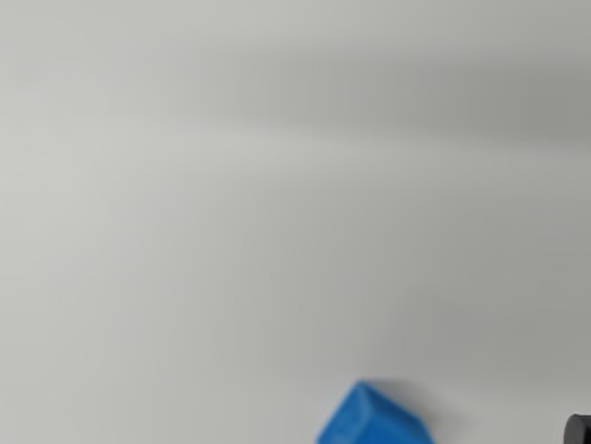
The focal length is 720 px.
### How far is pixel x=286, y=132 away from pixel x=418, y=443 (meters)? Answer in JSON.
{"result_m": 0.207}

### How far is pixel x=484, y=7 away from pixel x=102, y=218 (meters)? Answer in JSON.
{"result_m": 0.269}

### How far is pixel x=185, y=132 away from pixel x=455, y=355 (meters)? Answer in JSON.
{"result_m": 0.229}

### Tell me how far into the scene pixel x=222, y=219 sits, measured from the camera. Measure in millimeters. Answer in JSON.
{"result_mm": 460}

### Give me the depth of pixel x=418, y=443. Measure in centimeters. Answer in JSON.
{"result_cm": 43.8}

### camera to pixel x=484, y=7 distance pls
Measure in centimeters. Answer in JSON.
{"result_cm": 44.6}

